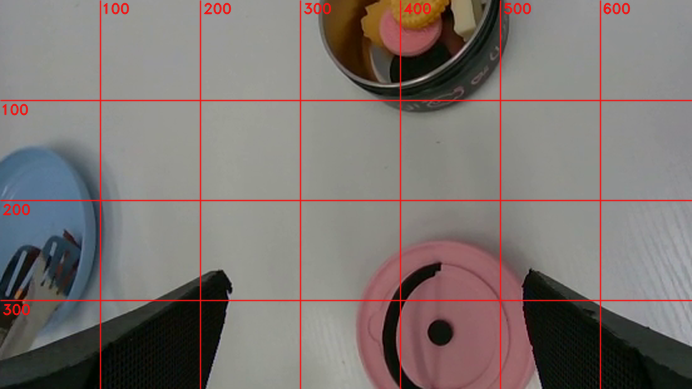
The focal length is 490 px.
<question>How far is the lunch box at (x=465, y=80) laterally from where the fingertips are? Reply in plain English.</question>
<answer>It's 5.8 centimeters to the right.</answer>
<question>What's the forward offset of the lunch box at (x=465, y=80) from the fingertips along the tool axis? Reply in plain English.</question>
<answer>It's 18.8 centimeters.</answer>
